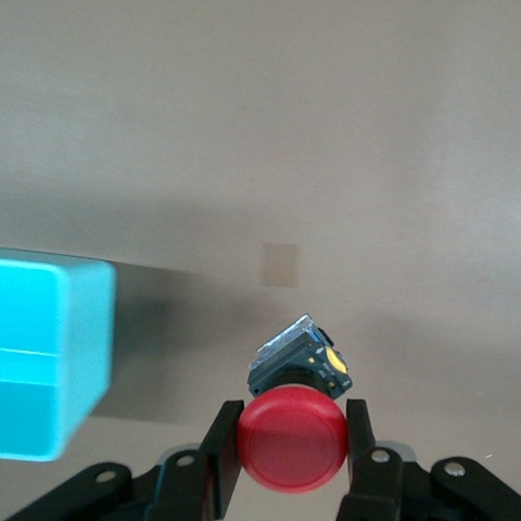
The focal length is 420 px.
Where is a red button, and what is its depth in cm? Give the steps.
Location: (292, 429)
Opposite edges: (291, 385), (291, 492)
Span in the image = 492 - 385 = 107 px
Actual span ~ 3.8 cm
Depth = focal length * actual span / span in the image = 420 * 3.8 / 107 = 14.9 cm
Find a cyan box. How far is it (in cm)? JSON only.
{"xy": [41, 306], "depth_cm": 29.2}
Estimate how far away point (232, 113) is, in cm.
27.7
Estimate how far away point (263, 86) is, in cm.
27.5
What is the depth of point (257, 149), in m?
0.281
